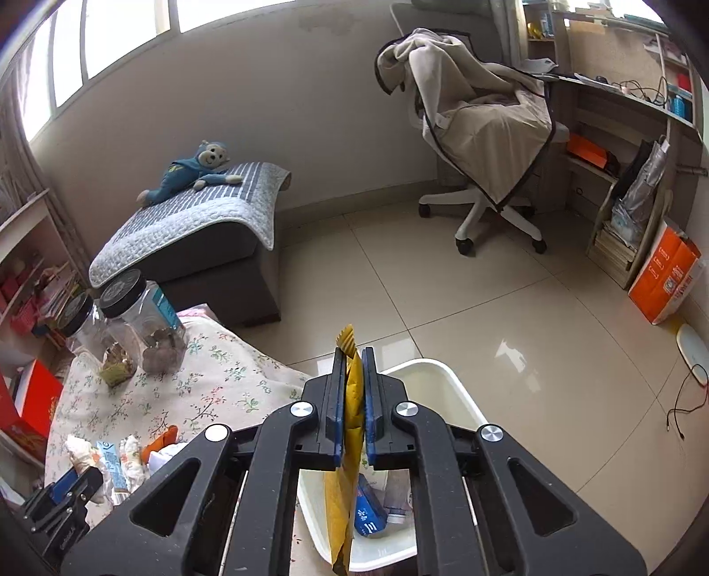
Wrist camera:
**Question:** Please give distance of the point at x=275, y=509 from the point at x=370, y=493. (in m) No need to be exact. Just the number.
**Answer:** 0.45

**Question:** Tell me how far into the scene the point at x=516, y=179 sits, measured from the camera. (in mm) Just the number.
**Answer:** 620

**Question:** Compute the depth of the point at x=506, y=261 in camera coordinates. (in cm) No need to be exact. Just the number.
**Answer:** 87

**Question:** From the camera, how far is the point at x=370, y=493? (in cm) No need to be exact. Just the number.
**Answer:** 37

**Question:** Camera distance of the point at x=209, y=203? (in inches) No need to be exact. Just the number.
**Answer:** 22

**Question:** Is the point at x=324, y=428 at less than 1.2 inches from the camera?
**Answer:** Nope.

